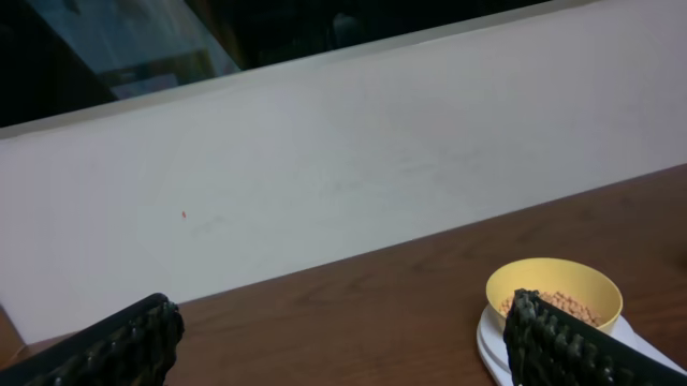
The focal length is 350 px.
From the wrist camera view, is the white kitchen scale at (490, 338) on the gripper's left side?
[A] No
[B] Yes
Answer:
A
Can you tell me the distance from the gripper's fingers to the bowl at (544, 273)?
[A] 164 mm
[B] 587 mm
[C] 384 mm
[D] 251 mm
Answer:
C
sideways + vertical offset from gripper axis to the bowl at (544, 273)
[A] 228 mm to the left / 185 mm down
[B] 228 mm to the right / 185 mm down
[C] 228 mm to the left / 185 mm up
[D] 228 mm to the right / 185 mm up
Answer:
B
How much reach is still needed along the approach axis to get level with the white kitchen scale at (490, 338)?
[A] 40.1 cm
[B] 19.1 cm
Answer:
B
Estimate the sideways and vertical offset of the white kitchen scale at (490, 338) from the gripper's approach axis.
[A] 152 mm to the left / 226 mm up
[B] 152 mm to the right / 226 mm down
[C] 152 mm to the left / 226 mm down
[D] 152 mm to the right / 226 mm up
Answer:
B
